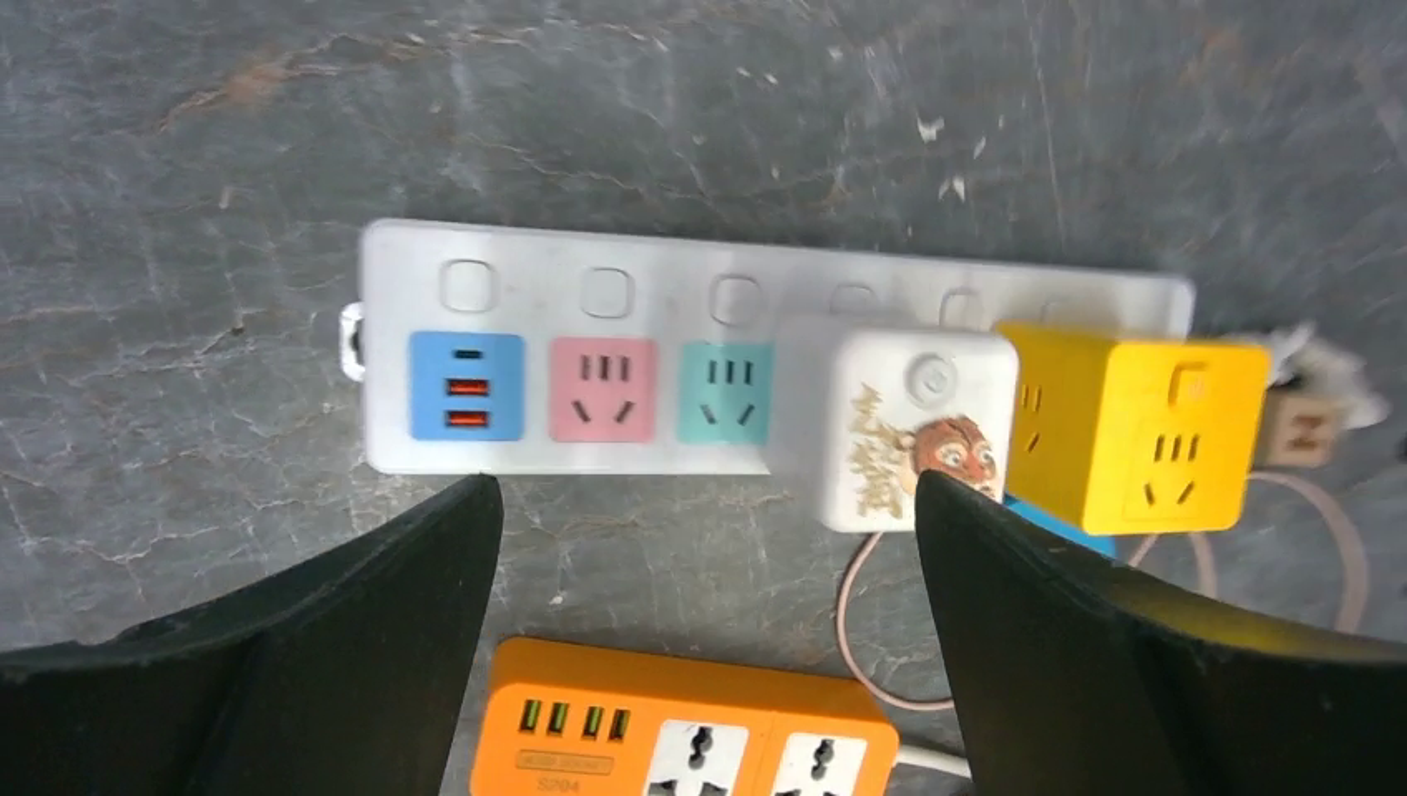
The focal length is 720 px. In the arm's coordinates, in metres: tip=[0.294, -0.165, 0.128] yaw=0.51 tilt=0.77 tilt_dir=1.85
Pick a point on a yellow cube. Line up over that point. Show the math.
Yellow cube: at (1135, 423)
Where the gripper would land: (649, 421)
Offset right in the image ≈ 0.135 m
Offset up in the image ≈ 0.002 m
Image right, in the arm's axes = (cos(yaw), sin(yaw)) = (cos(0.51), sin(0.51)) = (0.873, 0.488)
Image up, in the arm's axes = (-sin(yaw), cos(yaw)) = (-0.488, 0.873)
Move = offset right × image right + offset up × image up = 0.135 × (0.873, 0.488) + 0.002 × (-0.488, 0.873) = (0.117, 0.068) m
New position = tip + move = (0.294, -0.165) + (0.117, 0.068) = (0.411, -0.097) m
Distance to move = √(0.117² + 0.068²) = 0.135 m
Lined up before the move (within 0.02 m)? 0.135 ≥ 0.02, so no
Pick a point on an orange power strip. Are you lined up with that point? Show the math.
Orange power strip: at (613, 722)
Where the gripper would land: (649, 421)
Offset right in the image ≈ -0.015 m
Offset up in the image ≈ -0.109 m
Image right, in the arm's axes = (cos(yaw), sin(yaw)) = (cos(0.51), sin(0.51)) = (0.873, 0.488)
Image up, in the arm's axes = (-sin(yaw), cos(yaw)) = (-0.488, 0.873)
Move = offset right × image right + offset up × image up = -0.015 × (0.873, 0.488) + (-0.109) × (-0.488, 0.873) = (0.040, -0.102) m
New position = tip + move = (0.294, -0.165) + (0.040, -0.102) = (0.334, -0.267) m
Distance to move = √(0.040² + (-0.102)²) = 0.110 m
Lined up (within 0.02 m)? 0.110 ≥ 0.02, so no
